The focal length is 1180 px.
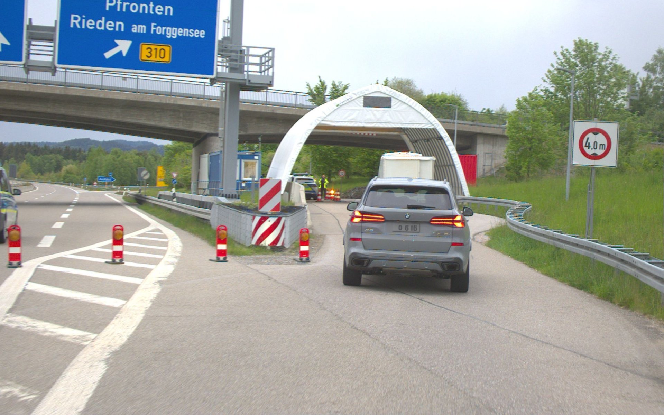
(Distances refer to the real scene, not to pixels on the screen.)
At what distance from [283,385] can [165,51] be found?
3234 centimetres

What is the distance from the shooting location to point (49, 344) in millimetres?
11058

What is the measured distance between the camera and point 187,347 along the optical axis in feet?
36.2

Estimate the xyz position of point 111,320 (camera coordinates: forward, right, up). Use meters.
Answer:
(13.10, -2.42, -1.28)

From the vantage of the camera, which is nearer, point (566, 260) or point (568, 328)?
point (568, 328)

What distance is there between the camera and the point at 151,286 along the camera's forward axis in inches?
681

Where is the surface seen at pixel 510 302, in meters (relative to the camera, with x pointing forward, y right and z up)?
(17.31, 2.65, -1.44)

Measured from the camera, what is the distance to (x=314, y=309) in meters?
14.8

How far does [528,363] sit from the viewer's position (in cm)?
1092

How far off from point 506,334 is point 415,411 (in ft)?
17.6

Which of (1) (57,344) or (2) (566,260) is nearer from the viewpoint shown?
(1) (57,344)

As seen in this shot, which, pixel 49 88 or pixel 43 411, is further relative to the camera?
pixel 49 88

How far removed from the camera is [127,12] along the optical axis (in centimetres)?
3998

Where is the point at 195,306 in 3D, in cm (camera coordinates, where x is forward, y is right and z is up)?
(1477, -168, -128)

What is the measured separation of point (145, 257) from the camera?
81.5ft

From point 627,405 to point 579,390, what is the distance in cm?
57

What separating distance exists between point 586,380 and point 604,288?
374 inches

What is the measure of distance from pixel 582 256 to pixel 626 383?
13.1 metres

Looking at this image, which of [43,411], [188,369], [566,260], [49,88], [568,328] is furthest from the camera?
[49,88]

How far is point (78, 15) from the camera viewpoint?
130ft

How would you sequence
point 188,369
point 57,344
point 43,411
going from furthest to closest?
point 57,344, point 188,369, point 43,411

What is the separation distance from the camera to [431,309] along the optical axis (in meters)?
15.9

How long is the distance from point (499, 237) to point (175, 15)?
13418 mm
